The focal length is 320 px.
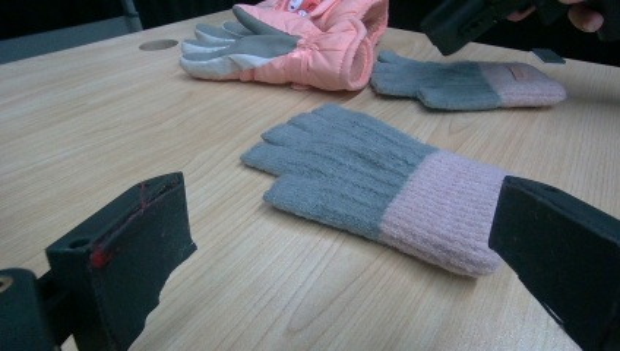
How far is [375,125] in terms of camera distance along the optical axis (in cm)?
22.7

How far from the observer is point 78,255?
56 mm

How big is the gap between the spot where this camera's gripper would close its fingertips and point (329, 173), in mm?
74

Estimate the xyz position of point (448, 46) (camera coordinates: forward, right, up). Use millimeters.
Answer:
(242, 106, 100)

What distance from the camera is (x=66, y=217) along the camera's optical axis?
17.7cm

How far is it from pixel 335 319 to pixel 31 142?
0.857 ft

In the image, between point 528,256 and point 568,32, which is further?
point 568,32

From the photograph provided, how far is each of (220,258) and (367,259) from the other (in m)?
0.072

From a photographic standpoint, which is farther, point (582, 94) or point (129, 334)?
point (582, 94)

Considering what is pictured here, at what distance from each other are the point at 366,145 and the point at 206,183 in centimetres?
10.5

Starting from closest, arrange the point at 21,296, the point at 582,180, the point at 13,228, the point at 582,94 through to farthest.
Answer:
the point at 21,296 < the point at 13,228 < the point at 582,180 < the point at 582,94

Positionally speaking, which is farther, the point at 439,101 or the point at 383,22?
the point at 383,22

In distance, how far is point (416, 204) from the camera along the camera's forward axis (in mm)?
159

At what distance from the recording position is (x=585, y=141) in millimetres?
230

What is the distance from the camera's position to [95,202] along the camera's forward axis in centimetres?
18.6

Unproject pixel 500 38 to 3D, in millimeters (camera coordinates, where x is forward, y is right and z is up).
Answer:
(417, 252, 182)

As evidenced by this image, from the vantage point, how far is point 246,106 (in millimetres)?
279

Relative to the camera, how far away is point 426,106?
0.274 m

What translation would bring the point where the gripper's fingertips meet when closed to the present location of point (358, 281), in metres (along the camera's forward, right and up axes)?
(0.030, 0.013, -0.040)

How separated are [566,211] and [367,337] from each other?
0.086 m

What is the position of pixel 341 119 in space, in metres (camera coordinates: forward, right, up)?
(0.236, 0.023, 0.042)

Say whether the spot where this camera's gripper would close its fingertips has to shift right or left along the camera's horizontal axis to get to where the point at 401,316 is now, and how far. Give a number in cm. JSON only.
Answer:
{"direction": "right", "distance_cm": 2.8}

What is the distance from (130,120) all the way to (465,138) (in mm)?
266

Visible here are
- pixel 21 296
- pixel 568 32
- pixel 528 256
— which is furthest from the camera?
pixel 568 32

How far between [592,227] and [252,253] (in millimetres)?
130

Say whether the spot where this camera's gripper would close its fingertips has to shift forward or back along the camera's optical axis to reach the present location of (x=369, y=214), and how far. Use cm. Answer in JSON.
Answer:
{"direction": "forward", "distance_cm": 4.6}

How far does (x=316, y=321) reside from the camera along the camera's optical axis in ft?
0.427
